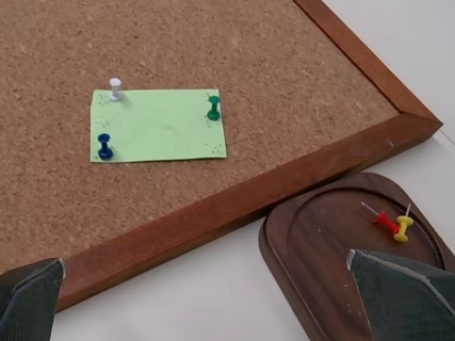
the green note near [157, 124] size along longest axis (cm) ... 7.4
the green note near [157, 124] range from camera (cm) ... 23.6
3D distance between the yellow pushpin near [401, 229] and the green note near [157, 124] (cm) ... 14.1
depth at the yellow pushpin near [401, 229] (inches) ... 8.4
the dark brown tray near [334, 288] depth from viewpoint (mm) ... 201
